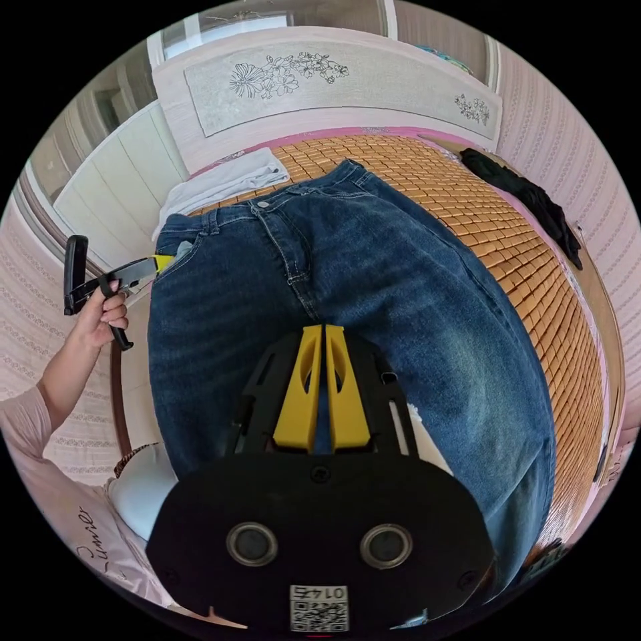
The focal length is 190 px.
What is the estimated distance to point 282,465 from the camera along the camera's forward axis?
45 mm

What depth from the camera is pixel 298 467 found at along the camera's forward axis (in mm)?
45

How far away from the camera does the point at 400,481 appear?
0.040m

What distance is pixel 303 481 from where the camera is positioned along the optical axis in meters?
0.042

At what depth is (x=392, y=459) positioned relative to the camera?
0.046m

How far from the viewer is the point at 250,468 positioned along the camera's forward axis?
0.044 m

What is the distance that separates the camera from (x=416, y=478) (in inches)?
1.58
